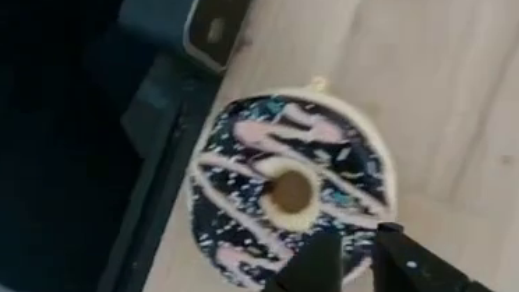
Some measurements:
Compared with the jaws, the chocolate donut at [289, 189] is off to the left.
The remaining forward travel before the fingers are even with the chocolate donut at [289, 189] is 0.06 metres.
